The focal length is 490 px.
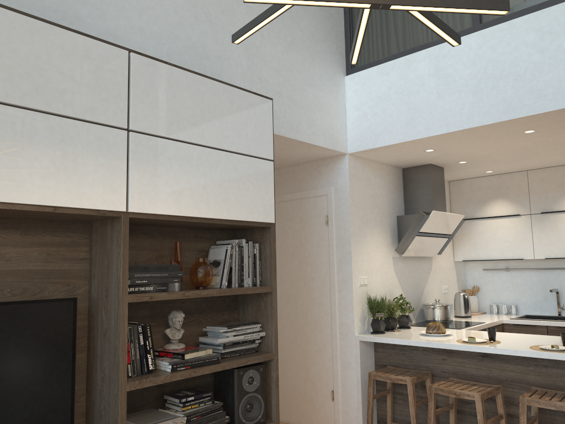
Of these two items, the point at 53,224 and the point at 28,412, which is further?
the point at 53,224

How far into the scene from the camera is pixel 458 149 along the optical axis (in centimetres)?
420

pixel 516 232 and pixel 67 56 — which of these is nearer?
pixel 67 56

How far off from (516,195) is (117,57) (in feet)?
14.7

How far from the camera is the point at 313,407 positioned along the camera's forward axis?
4.33m

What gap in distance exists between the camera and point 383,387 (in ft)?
13.5

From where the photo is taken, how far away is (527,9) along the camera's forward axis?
3.36 meters

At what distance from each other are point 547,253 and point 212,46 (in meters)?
3.97

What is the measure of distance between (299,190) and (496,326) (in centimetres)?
239

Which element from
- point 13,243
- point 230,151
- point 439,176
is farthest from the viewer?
point 439,176

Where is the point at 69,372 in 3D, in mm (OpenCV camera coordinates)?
(-956, 721, 2193)

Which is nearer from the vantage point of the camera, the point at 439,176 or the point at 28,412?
the point at 28,412

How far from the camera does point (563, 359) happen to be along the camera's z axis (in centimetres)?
305

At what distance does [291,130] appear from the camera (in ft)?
12.3

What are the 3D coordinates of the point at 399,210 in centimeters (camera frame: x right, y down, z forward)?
(116, -1, 485)

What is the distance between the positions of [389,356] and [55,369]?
9.12 ft

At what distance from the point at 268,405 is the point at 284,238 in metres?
2.00

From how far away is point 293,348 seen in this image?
4.53 meters

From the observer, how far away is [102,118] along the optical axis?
2214mm

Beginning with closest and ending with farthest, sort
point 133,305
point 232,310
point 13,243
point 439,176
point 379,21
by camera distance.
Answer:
point 13,243 < point 133,305 < point 232,310 < point 379,21 < point 439,176

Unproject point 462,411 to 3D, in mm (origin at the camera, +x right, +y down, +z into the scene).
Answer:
(1350, 1495, 3667)

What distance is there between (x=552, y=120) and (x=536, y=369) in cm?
172

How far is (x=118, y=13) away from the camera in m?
2.72
